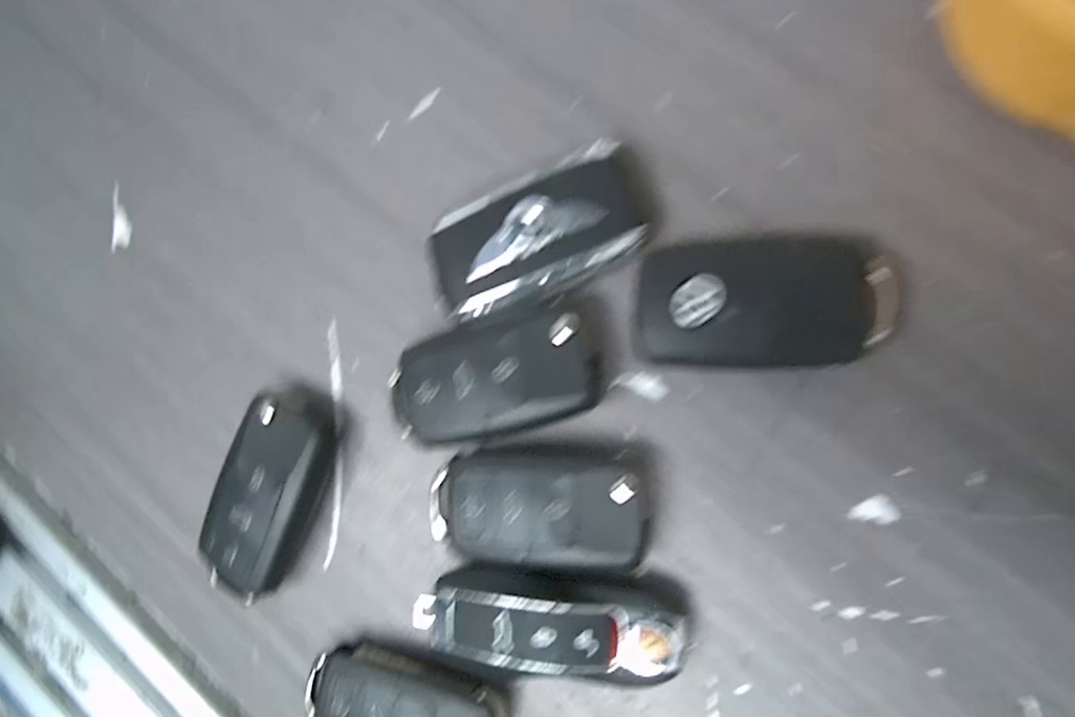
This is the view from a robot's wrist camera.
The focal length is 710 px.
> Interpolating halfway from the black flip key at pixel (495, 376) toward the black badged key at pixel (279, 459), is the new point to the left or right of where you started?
left
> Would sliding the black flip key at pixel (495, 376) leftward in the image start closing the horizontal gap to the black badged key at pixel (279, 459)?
yes
